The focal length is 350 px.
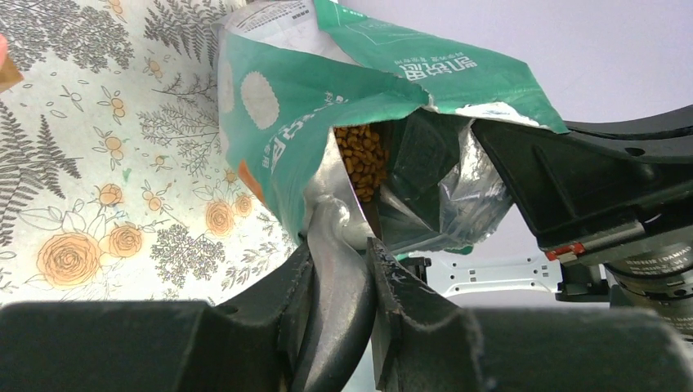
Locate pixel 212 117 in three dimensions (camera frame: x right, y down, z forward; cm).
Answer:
(-15.3, -9.3, 39.5)

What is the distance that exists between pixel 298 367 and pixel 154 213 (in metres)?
0.281

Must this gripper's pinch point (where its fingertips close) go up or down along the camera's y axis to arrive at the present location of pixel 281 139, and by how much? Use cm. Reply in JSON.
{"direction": "up", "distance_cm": 5.0}

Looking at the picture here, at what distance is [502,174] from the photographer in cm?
20.7

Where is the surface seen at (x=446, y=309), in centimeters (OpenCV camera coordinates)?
(2.1, 2.4, 7.5)

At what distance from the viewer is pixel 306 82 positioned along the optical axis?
202mm

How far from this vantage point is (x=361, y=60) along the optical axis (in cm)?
19.9

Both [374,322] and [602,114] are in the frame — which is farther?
[602,114]

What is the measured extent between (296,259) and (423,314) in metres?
0.053

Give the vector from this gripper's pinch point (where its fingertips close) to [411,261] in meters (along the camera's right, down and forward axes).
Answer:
(0.094, 0.072, 0.363)

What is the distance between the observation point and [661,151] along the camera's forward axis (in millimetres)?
173

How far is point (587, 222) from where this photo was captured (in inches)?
7.77

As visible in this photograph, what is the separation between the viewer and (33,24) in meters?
0.254

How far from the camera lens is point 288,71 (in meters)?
0.210

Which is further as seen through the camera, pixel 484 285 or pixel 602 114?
pixel 602 114

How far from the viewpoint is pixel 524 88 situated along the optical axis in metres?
0.183

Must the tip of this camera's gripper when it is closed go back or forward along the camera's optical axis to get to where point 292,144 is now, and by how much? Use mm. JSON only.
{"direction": "forward", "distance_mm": 23}

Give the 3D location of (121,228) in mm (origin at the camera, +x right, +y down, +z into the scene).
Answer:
(-187, 23, 287)

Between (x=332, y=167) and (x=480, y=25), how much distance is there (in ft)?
2.325

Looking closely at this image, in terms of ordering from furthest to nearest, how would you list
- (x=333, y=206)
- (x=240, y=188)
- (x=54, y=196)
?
(x=240, y=188) > (x=54, y=196) > (x=333, y=206)

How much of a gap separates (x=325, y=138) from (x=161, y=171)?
23.7cm

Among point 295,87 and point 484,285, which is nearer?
point 295,87

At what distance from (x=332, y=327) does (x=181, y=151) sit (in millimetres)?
313

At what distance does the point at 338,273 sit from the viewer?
112 millimetres

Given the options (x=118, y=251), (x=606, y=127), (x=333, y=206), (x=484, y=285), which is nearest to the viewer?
(x=333, y=206)

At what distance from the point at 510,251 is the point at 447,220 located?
63.8cm

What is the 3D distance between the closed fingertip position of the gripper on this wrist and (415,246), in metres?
0.087
